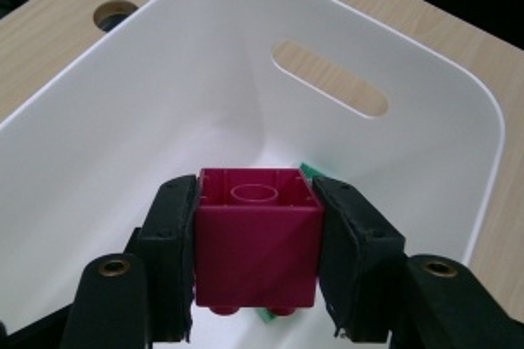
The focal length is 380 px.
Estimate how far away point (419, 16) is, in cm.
42.6
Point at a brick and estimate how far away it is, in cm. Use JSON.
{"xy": [255, 242], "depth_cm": 8.6}
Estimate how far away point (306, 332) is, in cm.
26.6
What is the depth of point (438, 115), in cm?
21.0
